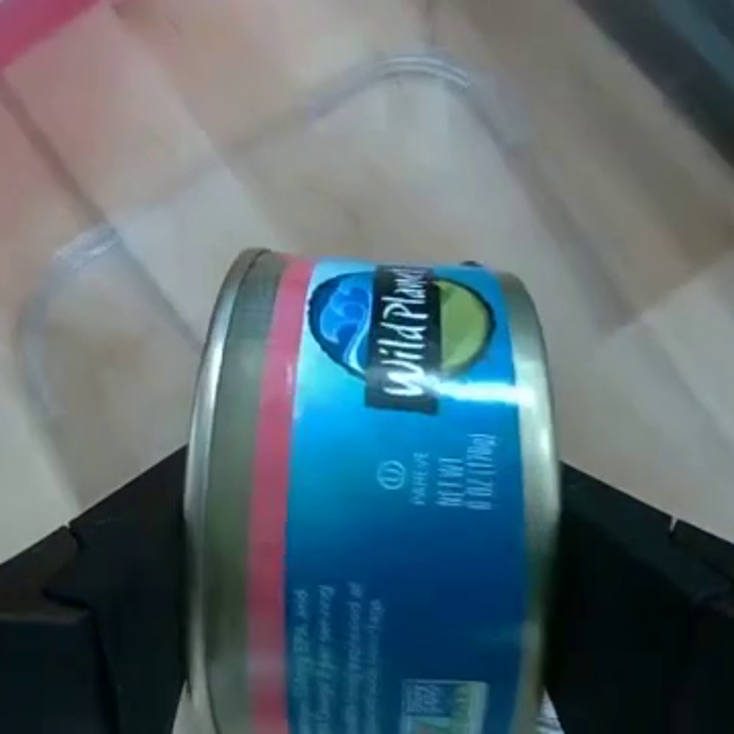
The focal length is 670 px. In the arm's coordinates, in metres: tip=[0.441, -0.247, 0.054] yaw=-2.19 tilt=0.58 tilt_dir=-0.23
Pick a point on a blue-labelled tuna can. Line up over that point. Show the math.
Blue-labelled tuna can: pixel (378, 490)
Going straight down, the gripper lands at: (363, 473)
Offset right in the image ≈ 0.007 m
Offset up in the image ≈ -0.003 m
Image right, in the arm's axes = (cos(yaw), sin(yaw)) = (cos(-2.19), sin(-2.19)) = (-0.580, -0.814)
Image up, in the arm's axes = (-sin(yaw), cos(yaw)) = (0.814, -0.580)
Move = offset right × image right + offset up × image up = 0.007 × (-0.580, -0.814) + (-0.003) × (0.814, -0.580) = (-0.007, -0.004) m
Target = tip + move = (0.441, -0.247) + (-0.007, -0.004) = (0.434, -0.251) m
Distance to move = √((-0.007)² + (-0.004)²) = 0.008 m
Lined up before moving (within 0.02 m)? 0.008 < 0.02, so yes
